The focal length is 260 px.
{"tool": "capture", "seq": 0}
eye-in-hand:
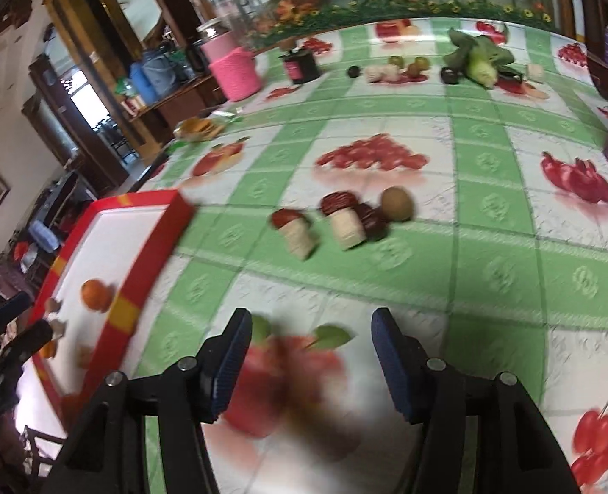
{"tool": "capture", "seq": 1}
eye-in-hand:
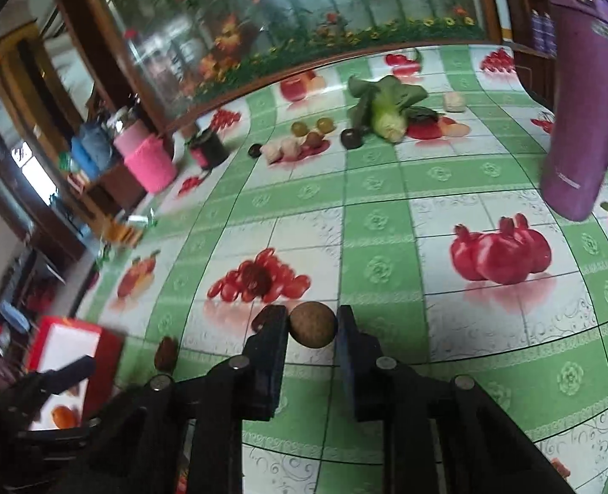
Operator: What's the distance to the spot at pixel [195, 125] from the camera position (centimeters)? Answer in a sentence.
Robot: The distance between the lens and the spot at pixel [195, 125] is 37.1cm.
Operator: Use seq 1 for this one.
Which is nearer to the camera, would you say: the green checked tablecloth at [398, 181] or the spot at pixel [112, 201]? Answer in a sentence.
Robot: Comparing how far the green checked tablecloth at [398, 181] and the spot at pixel [112, 201] are from the camera, the nearer is the green checked tablecloth at [398, 181].
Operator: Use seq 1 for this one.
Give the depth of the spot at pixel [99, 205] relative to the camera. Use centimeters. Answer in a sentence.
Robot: From the lens, the spot at pixel [99, 205] is about 160.0cm away.
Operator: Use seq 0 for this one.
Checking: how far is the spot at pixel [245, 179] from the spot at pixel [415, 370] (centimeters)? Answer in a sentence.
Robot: Measured point to point, the spot at pixel [245, 179] and the spot at pixel [415, 370] are 22.7cm apart.
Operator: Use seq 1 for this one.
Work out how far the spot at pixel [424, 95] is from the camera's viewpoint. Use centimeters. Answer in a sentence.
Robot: Judging by eye, the spot at pixel [424, 95] is 28.1cm from the camera.
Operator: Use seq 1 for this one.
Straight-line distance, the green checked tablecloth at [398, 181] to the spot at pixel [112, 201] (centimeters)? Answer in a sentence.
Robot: The distance from the green checked tablecloth at [398, 181] to the spot at pixel [112, 201] is 224.4cm.
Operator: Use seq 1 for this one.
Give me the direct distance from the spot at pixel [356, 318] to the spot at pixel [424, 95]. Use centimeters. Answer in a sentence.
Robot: The spot at pixel [356, 318] and the spot at pixel [424, 95] sit about 30.6cm from each other.
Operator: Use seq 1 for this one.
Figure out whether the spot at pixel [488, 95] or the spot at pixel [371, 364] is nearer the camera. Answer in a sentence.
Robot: Of the two, the spot at pixel [371, 364] and the spot at pixel [488, 95], the one nearest the camera is the spot at pixel [371, 364].
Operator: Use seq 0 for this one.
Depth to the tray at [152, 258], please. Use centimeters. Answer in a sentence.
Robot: The picture puts the tray at [152, 258] at a depth of 20.1cm.
